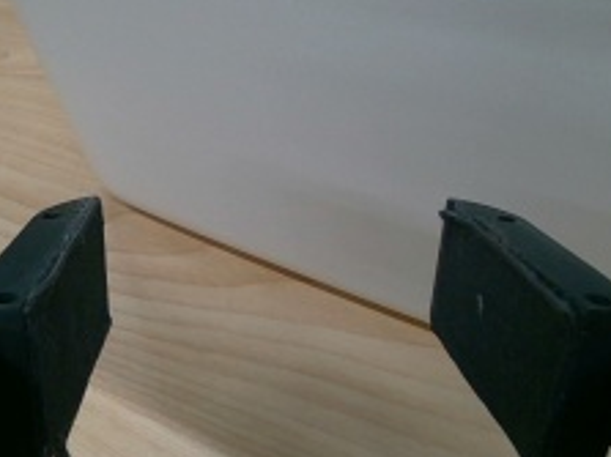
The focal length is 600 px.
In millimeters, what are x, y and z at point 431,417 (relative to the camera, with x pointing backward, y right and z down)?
(-214, 43, 65)

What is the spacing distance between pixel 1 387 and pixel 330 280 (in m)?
0.17

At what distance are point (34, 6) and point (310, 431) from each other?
0.581ft

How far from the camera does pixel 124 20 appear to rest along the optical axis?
0.18 meters

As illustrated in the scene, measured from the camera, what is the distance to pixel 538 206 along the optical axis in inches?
6.38

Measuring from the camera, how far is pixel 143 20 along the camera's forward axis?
17.2 centimetres

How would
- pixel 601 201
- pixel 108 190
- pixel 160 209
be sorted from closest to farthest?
pixel 601 201 < pixel 160 209 < pixel 108 190

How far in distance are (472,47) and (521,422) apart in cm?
8.3

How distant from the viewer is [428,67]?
0.14 meters

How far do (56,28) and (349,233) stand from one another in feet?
0.41

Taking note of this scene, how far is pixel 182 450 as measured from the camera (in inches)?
8.22

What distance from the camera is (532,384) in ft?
0.27

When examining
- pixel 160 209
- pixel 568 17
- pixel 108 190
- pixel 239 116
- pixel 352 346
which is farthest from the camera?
pixel 108 190

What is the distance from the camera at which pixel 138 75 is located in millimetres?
193

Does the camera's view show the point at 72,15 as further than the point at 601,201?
Yes

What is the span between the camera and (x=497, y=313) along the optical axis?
0.09 metres

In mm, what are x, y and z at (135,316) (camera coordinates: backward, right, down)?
(-248, -73, 37)

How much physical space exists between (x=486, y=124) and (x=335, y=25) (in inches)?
1.68

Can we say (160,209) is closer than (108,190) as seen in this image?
Yes

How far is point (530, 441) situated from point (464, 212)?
36mm

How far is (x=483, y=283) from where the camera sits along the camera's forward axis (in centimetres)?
9.2

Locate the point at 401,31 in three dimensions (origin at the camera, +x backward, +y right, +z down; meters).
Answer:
(-0.137, 0.021, -0.044)
